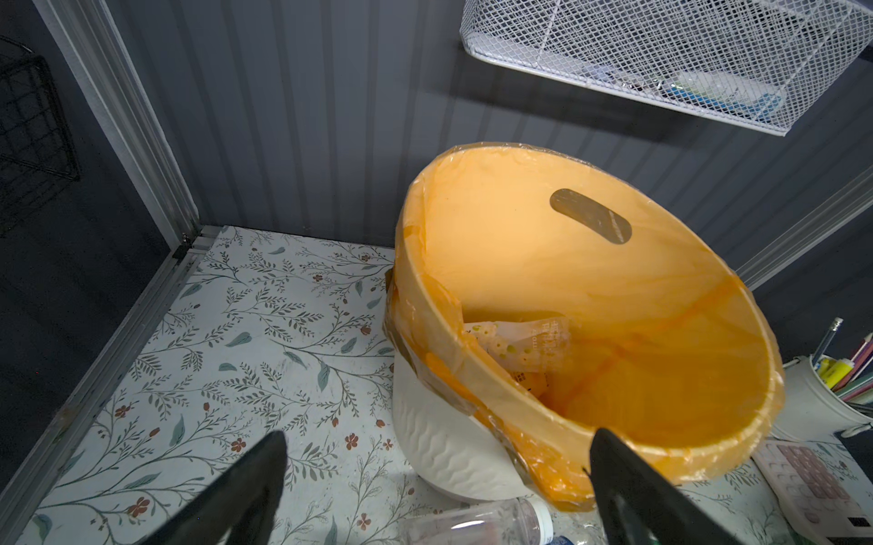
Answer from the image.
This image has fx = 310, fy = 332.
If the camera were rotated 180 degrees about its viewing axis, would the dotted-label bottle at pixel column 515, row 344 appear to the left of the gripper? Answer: yes
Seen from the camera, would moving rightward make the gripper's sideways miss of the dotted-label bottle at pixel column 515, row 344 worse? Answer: no
